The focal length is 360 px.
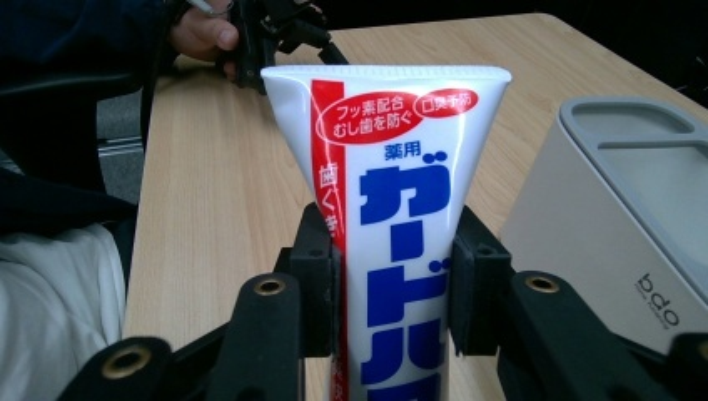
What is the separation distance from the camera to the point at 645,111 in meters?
0.21

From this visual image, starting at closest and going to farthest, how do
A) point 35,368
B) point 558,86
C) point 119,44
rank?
point 35,368
point 119,44
point 558,86

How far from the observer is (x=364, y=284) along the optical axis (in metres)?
0.08

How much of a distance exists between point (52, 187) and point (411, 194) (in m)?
0.33

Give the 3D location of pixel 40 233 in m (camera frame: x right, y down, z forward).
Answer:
(-0.264, 0.027, 0.304)

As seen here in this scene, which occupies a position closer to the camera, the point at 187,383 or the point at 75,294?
the point at 187,383

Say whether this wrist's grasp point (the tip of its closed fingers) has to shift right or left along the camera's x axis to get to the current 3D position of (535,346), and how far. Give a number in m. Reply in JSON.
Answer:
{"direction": "right", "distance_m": 0.020}

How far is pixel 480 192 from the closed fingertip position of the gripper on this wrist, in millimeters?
224

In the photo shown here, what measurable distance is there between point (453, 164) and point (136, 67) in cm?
40.2

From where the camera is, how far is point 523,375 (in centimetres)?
6.6

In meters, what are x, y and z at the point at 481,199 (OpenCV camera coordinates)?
(0.109, -0.002, 0.306)

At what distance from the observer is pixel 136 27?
34.8 centimetres

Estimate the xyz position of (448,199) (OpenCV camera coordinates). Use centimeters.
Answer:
(2.1, 0.0, 7.9)

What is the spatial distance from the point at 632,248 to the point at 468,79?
0.431 feet

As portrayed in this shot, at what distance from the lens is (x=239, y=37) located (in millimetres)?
329

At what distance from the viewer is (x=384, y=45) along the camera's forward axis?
496 mm

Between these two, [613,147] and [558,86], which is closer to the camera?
[613,147]

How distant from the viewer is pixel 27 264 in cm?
27.8

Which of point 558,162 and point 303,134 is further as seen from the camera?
point 558,162

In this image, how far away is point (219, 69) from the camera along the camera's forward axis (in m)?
0.43

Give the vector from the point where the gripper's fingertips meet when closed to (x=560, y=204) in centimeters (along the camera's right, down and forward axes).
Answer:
(10.6, -0.7, 8.7)

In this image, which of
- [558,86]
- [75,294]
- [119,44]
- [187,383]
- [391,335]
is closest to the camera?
[187,383]

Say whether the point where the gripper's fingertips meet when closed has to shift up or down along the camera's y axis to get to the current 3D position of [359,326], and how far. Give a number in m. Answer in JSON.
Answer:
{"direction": "down", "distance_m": 0.020}

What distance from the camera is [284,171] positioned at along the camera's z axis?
32.2cm

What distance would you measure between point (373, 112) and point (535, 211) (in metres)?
0.19

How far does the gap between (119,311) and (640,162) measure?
36.3 cm

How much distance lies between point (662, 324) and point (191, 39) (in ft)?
1.36
